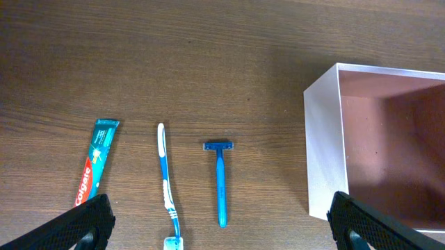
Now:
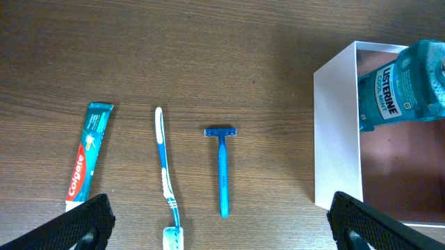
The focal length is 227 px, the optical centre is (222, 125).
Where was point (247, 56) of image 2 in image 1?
[242, 76]
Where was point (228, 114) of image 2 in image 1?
[225, 129]
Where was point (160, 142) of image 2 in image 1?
[162, 155]
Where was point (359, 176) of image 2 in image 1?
[346, 183]
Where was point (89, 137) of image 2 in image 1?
[96, 151]
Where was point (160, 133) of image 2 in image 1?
[162, 147]
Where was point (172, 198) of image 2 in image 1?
[173, 209]
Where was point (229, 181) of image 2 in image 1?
[226, 192]
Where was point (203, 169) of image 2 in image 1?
[202, 181]
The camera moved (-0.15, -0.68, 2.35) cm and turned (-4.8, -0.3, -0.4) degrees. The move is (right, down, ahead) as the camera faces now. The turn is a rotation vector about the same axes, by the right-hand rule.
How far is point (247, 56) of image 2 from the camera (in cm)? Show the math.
In image 1: (242, 76)
Lens distortion: small
Corrected for the turn = (242, 76) rotated by (4.8, 0.3, 0.4) degrees = (244, 56)
Parallax in x = 244 - 247 = -3 px, too small to triangulate
Estimated depth ≈ 33.2 cm
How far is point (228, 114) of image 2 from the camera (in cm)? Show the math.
In image 1: (225, 129)
Lens distortion: small
Corrected for the turn = (225, 129) rotated by (4.8, 0.3, 0.4) degrees = (226, 110)
Parallax in y = 110 - 114 = -4 px, too small to triangulate
Estimated depth ≈ 31.4 cm
